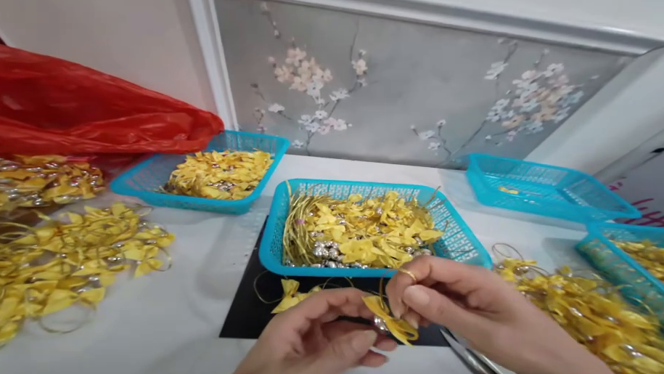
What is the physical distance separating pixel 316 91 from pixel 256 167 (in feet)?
0.763

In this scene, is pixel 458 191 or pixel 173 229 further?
pixel 458 191

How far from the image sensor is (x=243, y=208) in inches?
14.32

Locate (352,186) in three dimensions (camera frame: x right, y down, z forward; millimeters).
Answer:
(35, -2, 398)

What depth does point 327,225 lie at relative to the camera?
0.352 metres

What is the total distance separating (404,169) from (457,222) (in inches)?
10.97

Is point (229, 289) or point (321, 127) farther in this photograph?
point (321, 127)

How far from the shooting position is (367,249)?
1.033 feet

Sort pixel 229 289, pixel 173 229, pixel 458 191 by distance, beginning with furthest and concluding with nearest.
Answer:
pixel 458 191 > pixel 173 229 > pixel 229 289

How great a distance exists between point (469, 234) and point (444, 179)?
28.6 centimetres

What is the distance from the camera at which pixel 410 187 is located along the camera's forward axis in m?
0.408

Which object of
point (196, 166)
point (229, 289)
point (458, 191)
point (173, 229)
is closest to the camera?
point (229, 289)

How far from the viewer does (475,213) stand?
1.503 ft

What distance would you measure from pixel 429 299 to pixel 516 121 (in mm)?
574

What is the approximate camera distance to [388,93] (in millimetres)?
467

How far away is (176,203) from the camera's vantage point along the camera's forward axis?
35.4 centimetres

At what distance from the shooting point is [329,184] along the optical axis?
39.1 cm

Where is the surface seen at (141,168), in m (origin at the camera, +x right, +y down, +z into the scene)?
(-0.300, -0.038, 0.365)

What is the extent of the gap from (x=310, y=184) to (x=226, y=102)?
303 mm

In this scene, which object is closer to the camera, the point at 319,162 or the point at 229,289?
the point at 229,289

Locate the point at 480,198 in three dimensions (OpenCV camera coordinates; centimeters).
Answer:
(32.5, 3.4, 50.3)

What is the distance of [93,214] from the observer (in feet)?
1.061

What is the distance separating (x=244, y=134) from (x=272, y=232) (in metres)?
0.352
